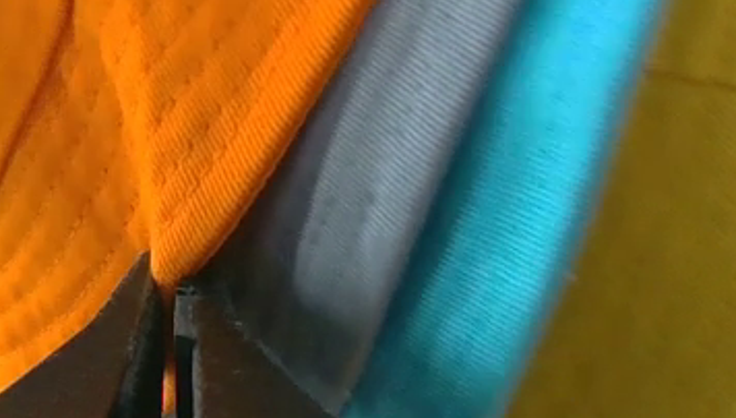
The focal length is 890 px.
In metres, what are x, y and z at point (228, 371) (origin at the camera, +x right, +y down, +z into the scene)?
(-0.015, 0.017, 0.093)

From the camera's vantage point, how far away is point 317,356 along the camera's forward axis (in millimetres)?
132

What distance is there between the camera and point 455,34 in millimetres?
130

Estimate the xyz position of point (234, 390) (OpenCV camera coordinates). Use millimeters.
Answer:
(-13, 18, 88)

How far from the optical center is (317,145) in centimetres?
13.6

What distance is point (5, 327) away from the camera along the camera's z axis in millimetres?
168

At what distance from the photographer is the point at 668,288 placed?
0.460ft

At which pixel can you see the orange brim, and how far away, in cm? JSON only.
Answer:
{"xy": [176, 166], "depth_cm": 13.9}

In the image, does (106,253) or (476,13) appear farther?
(106,253)

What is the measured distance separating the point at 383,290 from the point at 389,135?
0.022 meters

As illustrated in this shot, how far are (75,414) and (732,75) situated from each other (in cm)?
10.9

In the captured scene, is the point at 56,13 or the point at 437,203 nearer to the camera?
the point at 437,203

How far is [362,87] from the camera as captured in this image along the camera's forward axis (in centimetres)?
13.5

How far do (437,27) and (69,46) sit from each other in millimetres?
71

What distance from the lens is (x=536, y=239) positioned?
12.1 cm

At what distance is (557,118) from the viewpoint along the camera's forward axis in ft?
0.406

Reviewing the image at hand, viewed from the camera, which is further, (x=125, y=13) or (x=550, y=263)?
(x=125, y=13)

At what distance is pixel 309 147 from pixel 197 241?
2.2 centimetres
